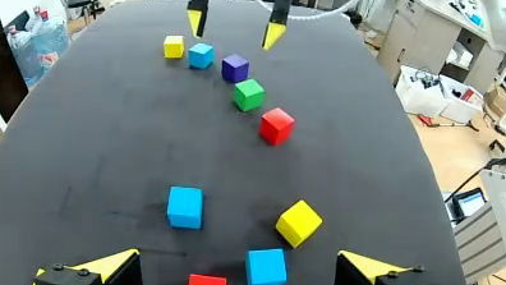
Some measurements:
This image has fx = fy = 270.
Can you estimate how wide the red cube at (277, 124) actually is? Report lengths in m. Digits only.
0.044

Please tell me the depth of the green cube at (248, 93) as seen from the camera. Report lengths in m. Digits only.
0.356

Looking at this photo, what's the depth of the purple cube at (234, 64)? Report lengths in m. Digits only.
0.396

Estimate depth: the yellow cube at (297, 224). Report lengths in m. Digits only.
0.243

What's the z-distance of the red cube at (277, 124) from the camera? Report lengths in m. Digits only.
0.321

